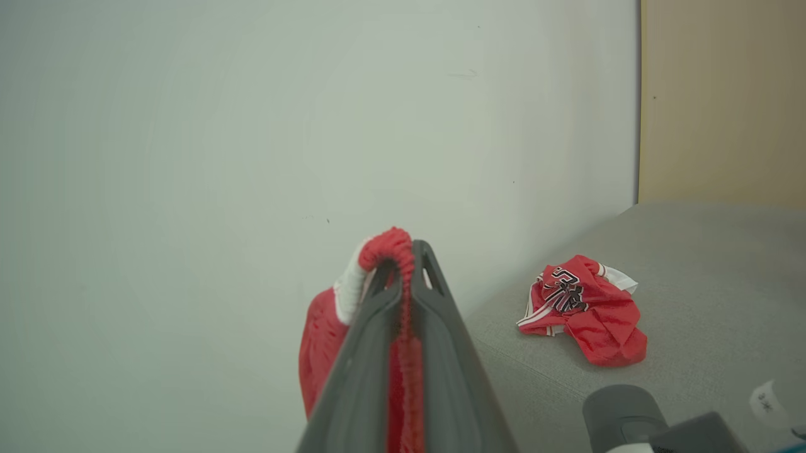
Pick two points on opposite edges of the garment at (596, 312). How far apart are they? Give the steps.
Real size ~ 19.4 cm
Endpoints: (532, 285), (642, 332)
Size in pixels = sqrt((642 - 532)**2 + (332 - 285)**2) = 120 px
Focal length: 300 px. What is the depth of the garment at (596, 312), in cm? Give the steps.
Depth = focal length * real size / size in pixels = 300 * 19.4 / 120 = 48.5 cm
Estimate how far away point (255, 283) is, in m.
0.505
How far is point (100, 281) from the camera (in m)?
0.387
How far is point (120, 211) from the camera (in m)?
0.390
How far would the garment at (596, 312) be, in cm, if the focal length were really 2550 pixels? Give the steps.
Depth = focal length * real size / size in pixels = 2550 * 19.4 / 120 = 412.2 cm
